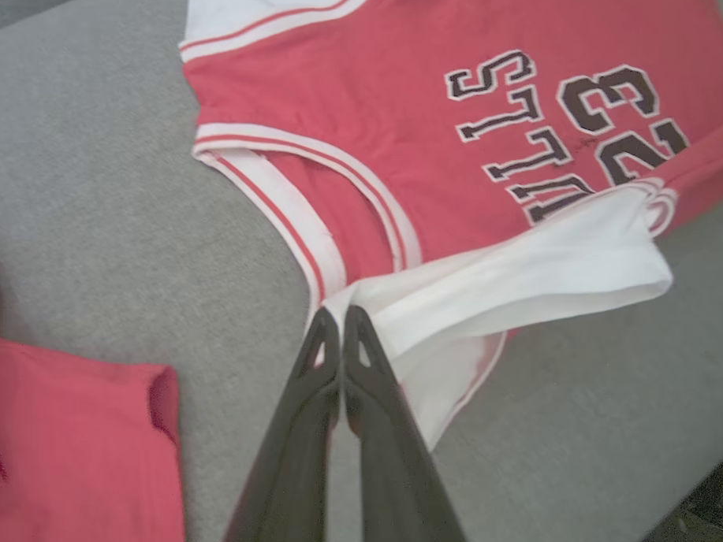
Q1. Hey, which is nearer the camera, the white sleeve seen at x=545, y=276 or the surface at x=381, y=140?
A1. The white sleeve seen at x=545, y=276.

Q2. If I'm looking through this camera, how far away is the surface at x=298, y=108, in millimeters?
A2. Somewhere near 225 millimeters.

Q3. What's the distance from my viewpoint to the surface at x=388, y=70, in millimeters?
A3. Looks like 244 millimeters.

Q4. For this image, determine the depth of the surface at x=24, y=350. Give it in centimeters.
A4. 15.8 centimeters, roughly.

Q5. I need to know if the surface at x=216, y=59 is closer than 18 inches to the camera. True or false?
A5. True

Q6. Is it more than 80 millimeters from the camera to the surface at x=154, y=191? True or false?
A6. True

